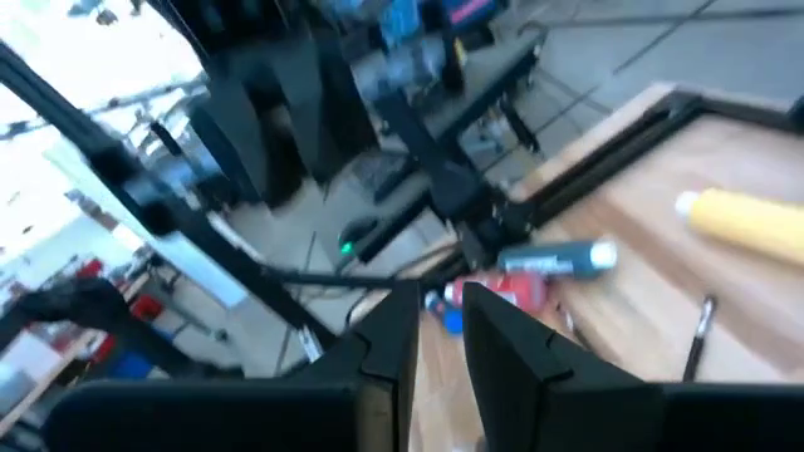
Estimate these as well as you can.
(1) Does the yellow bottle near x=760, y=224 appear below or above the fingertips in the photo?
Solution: Above.
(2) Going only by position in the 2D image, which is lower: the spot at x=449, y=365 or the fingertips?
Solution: The spot at x=449, y=365.
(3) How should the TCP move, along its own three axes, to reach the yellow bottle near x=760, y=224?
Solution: 33.3 centimeters right; 7.8 centimeters down; 27.0 centimeters forward.
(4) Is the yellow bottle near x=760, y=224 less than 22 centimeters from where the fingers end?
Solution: No.
